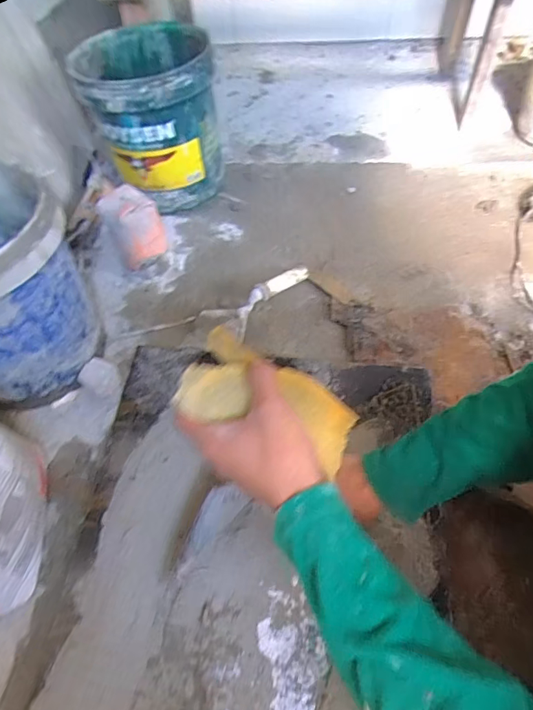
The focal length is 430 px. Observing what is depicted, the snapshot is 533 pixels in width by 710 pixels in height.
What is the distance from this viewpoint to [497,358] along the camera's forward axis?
798mm

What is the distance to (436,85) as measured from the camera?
1.56m

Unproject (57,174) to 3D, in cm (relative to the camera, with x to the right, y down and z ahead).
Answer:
(-50.4, -43.6, 103.7)

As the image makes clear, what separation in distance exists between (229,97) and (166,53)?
17.35 inches

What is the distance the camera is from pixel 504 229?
1.04 m

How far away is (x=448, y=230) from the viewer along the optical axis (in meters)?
1.03

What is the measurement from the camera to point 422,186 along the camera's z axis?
1.13 metres

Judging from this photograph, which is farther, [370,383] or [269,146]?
[269,146]

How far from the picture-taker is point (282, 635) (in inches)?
21.01

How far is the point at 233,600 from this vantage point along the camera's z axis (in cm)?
56.1

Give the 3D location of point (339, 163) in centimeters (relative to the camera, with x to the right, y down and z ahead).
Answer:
(20.5, -54.0, 120.8)

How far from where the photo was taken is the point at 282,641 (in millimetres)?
530

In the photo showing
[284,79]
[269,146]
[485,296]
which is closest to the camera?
[485,296]

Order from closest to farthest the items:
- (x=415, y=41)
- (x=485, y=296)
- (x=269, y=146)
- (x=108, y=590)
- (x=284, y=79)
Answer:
(x=108, y=590), (x=485, y=296), (x=269, y=146), (x=284, y=79), (x=415, y=41)

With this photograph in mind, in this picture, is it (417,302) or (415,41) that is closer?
(417,302)

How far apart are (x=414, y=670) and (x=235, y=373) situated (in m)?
0.22

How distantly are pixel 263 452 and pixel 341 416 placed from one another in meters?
0.08

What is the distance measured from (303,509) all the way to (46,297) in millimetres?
535

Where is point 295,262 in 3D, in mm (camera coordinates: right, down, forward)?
(68, -212, 986)

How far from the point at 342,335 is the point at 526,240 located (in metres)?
0.54

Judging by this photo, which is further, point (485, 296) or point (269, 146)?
point (269, 146)

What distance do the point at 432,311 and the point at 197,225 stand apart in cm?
57.3

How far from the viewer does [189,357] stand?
815mm
